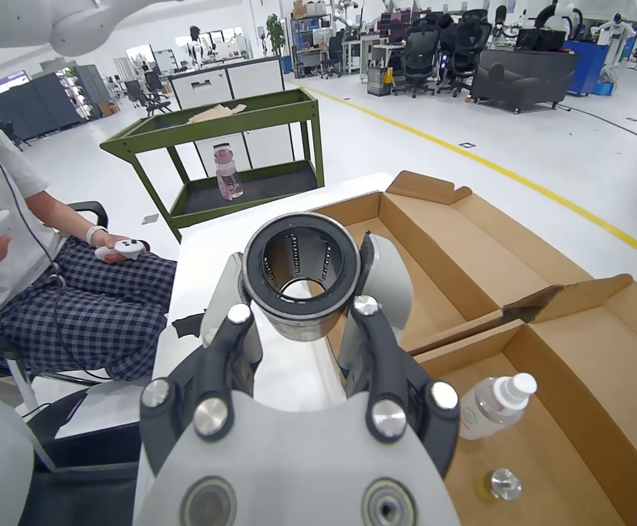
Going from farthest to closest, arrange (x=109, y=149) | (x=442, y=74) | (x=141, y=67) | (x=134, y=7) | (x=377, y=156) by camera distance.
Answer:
(x=141, y=67) > (x=442, y=74) > (x=377, y=156) > (x=109, y=149) > (x=134, y=7)

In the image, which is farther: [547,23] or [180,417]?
[547,23]

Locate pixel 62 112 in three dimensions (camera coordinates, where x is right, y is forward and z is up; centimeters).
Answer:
(-426.3, 372.7, 240.6)

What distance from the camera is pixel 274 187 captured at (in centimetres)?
110.5

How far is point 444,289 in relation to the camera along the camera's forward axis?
0.366m

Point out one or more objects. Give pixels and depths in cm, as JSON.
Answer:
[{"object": "bearing", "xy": [303, 319], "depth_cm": 9.7}]

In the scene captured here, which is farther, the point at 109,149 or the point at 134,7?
the point at 109,149

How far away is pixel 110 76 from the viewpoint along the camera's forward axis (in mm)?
4215

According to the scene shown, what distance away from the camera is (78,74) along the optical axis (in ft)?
11.756

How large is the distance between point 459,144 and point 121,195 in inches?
123.83

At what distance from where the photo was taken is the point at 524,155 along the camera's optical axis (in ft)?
6.139

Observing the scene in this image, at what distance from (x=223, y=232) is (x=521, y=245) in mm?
646

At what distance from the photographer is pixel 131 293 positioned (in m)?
0.629

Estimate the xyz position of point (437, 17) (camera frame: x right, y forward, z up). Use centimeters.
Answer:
(178.9, 306.8, 332.3)

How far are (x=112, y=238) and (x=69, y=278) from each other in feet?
0.477

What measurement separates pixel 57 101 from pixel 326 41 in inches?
195.55

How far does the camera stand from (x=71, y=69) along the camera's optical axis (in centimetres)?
350.6

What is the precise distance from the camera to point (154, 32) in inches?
162.49
